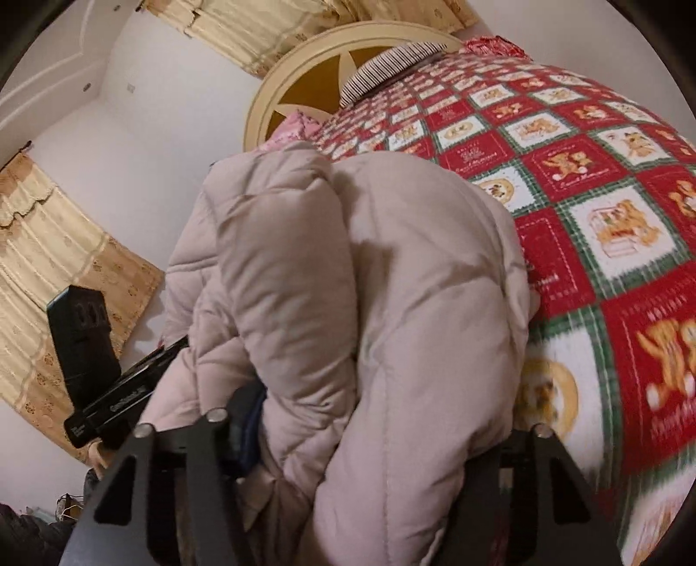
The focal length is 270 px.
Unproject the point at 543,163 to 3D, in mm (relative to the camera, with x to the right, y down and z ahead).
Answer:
(171, -113, 156)

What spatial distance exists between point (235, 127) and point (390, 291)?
218.6 centimetres

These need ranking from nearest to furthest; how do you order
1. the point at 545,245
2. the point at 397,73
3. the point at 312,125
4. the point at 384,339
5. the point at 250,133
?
the point at 384,339 < the point at 545,245 < the point at 397,73 < the point at 312,125 < the point at 250,133

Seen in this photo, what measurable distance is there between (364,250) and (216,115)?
7.333ft

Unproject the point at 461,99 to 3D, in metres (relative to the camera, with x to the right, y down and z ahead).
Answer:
(0.205, -0.336, 0.328)

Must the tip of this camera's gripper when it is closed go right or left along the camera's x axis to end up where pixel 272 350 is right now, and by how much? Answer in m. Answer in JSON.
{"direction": "left", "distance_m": 0.022}

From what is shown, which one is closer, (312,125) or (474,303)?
(474,303)

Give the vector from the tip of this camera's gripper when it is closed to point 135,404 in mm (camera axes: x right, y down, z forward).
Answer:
(-150, 41, 8)

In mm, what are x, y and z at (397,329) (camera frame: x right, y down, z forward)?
(15, 9, 69)

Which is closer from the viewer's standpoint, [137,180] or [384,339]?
[384,339]

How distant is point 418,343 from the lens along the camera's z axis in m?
0.065

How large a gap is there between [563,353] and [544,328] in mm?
18

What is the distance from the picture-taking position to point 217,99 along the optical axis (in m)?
1.433

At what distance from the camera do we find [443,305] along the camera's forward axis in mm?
65

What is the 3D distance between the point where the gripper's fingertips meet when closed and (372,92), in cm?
143.3

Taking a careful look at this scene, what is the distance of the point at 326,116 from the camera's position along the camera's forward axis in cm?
150.4

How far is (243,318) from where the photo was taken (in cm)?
7.7

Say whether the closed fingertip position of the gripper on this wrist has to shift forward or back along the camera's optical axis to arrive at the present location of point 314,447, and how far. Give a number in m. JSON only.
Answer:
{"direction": "back", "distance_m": 0.054}

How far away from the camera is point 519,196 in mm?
160

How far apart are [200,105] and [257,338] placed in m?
2.296

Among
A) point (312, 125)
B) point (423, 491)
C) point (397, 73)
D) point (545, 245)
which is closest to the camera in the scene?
point (423, 491)

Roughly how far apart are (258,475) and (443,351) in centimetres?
7.0

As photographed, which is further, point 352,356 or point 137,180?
point 137,180

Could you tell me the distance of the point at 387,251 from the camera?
0.256 feet

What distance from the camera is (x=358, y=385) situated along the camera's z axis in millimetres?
79

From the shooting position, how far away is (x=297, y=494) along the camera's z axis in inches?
2.89

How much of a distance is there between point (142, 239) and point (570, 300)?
2.110m
